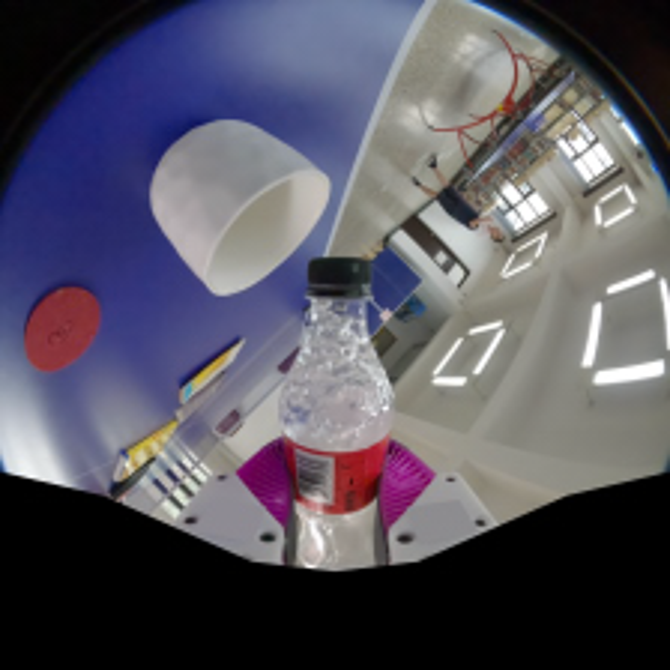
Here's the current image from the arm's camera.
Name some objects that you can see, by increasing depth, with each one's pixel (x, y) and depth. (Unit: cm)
white cup: [234, 201]; 10.3 cm
yellow box: [145, 450]; 52.7 cm
yellow box: [225, 360]; 64.5 cm

